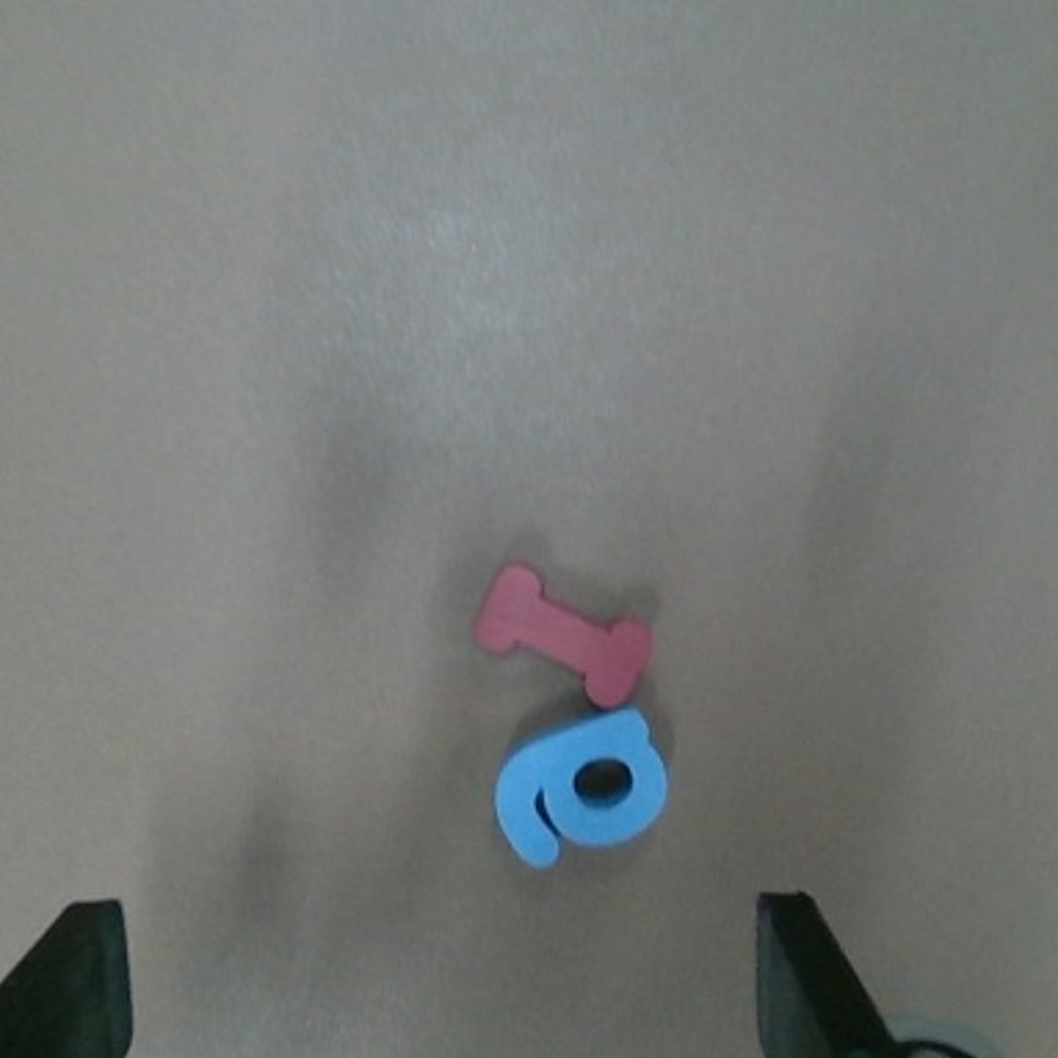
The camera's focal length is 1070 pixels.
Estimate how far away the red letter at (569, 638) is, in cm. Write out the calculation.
Physical size: about 3.3 cm
Edge pixels: (485, 596), (643, 676)
Size in the image = sqrt((643 - 485)^2 + (676 - 596)^2) = 177 px
Distance = focal length * physical size / size in the image = 1070 * 3.3 / 177 = 19.9 cm
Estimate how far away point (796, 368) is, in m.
0.206
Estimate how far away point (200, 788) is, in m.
0.213
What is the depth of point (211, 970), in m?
0.215
